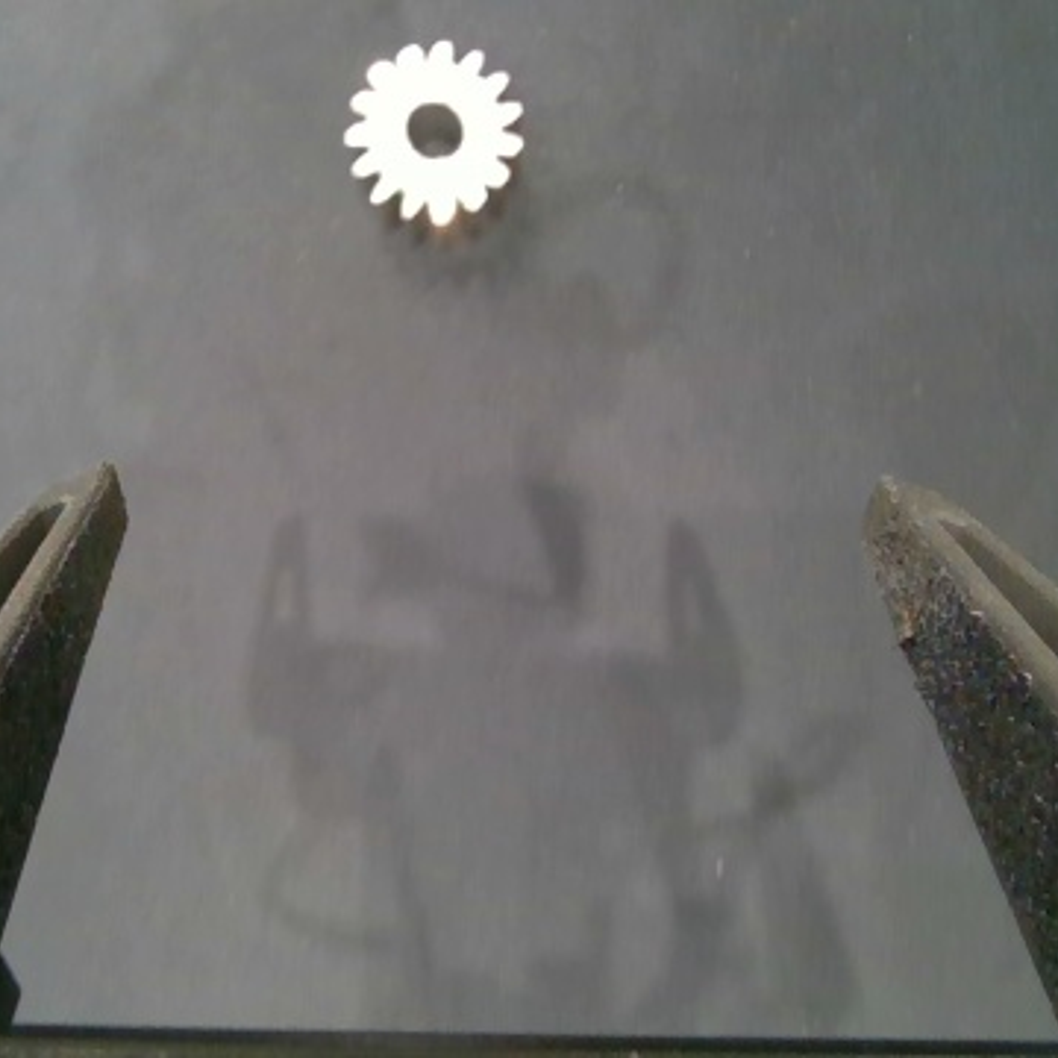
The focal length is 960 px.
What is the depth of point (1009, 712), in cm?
9.2
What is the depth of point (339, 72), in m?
0.255
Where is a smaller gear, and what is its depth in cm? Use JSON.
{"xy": [436, 142], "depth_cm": 24.2}
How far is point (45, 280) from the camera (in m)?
0.263
